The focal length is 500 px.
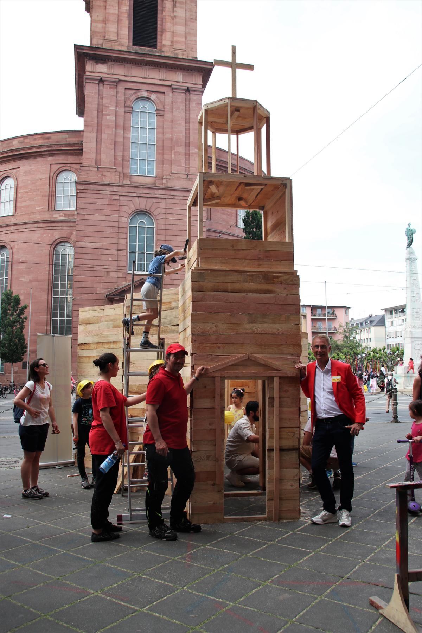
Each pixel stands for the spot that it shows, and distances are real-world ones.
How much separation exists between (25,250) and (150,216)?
13.3 m

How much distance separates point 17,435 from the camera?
47.5 ft

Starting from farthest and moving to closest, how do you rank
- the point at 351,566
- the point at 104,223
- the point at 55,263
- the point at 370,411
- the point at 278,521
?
the point at 55,263 → the point at 104,223 → the point at 370,411 → the point at 278,521 → the point at 351,566

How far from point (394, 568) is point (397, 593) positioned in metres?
0.96

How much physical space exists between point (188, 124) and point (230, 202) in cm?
2761

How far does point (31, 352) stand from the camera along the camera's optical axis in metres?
41.5

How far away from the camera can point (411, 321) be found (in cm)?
3114

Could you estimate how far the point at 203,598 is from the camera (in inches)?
149

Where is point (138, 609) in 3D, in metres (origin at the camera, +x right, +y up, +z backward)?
(-0.52, -2.12, -3.62)

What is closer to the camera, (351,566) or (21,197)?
(351,566)

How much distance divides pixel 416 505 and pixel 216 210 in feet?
115

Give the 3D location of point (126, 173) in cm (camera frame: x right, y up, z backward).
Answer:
(-533, 908, -3177)

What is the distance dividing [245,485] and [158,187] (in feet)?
87.7

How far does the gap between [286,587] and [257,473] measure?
4.00m

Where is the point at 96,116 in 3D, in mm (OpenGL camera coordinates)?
(-7143, 12453, -31297)

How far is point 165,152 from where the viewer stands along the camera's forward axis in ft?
106

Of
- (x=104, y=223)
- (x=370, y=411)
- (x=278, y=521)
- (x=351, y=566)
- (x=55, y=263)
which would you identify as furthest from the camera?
(x=55, y=263)

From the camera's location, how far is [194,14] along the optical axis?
113 ft

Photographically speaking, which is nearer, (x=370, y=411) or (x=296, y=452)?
(x=296, y=452)

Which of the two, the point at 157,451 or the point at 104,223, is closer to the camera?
the point at 157,451

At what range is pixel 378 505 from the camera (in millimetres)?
6391

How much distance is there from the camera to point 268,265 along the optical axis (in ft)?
20.3

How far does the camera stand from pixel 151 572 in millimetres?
4270
